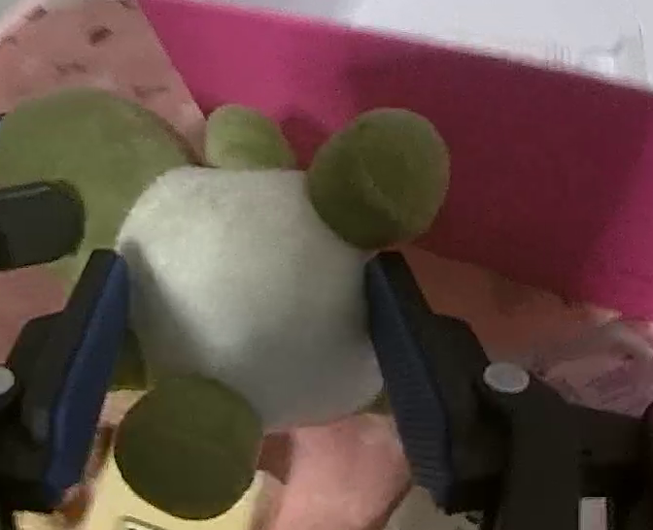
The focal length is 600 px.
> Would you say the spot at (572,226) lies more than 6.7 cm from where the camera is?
yes
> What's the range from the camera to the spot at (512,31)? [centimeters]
26.7 cm
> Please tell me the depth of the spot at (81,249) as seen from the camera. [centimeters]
12.6 cm
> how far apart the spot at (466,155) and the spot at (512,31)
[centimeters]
14.4 cm
